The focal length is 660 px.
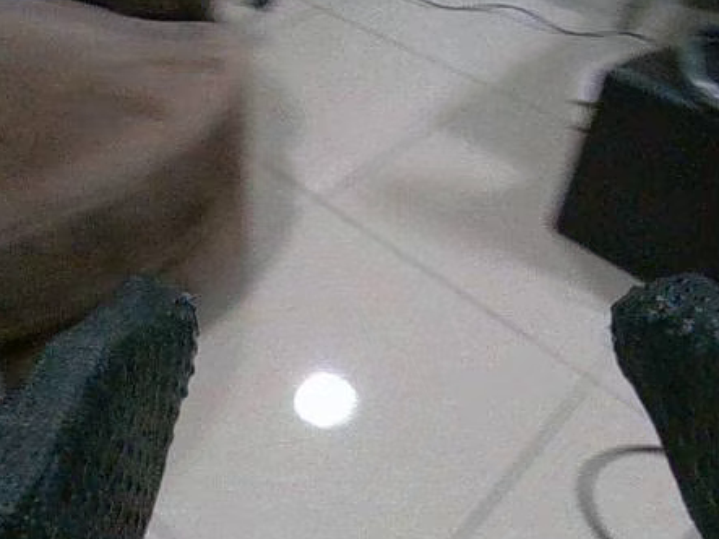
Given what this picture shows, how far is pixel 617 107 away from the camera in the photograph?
922mm

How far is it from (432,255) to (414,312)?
4.91 inches

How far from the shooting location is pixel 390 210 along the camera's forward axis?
1146mm

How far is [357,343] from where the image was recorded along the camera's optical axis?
3.110 feet

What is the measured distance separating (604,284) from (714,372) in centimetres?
102.4

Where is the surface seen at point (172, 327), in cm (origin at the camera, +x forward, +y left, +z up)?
(9.3, 2.6, -0.8)

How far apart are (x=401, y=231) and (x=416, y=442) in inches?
15.23

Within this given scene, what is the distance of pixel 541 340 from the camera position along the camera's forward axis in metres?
0.96

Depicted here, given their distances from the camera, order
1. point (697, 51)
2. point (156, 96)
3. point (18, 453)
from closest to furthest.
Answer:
point (18, 453), point (156, 96), point (697, 51)

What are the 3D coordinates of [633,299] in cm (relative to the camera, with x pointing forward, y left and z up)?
(10.3, -4.3, -0.5)

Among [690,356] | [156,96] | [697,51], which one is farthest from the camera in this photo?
[697,51]

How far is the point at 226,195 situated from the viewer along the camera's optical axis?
86.3cm

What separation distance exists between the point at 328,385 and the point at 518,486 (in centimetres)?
27.2

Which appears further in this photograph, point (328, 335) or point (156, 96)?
point (328, 335)

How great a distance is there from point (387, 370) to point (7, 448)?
0.86m

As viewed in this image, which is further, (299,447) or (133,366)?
(299,447)

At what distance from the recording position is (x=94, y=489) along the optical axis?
6.7cm

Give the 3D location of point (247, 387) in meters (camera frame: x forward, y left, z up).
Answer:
(0.892, 0.150, -0.157)

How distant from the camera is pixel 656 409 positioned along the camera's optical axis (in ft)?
0.33

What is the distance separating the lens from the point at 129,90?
2.514ft

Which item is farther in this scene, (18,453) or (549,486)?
(549,486)

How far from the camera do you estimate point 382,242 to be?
109.0 cm

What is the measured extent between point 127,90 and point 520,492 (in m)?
0.67
